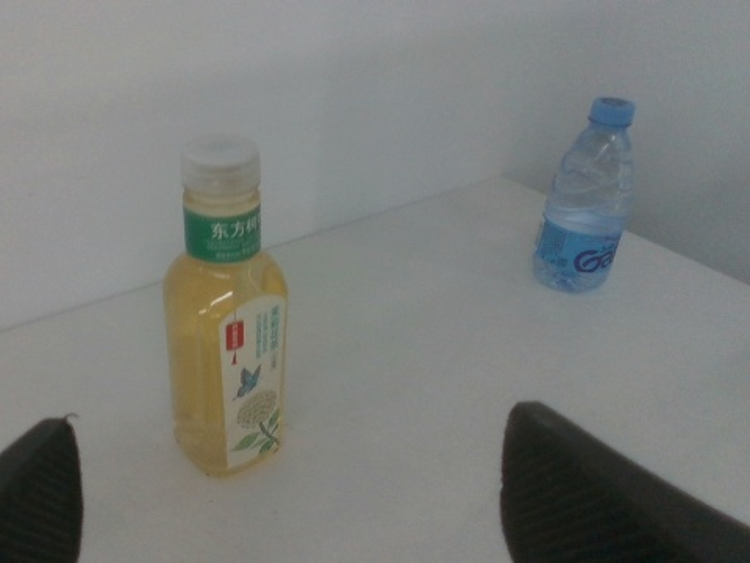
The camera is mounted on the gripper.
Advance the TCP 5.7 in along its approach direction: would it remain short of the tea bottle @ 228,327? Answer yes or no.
Yes

